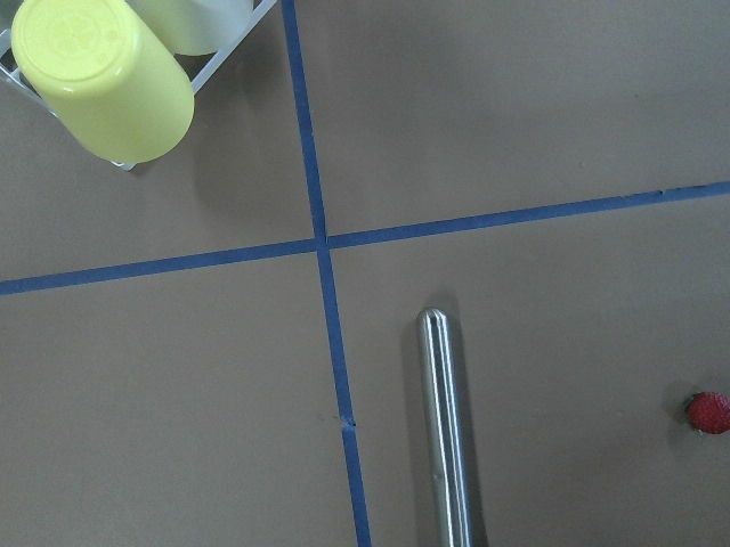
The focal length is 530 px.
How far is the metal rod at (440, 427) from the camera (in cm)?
37.6
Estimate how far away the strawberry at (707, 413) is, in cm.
38.4
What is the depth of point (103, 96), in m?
0.247
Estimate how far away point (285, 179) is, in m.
0.398
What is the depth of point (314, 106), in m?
0.401
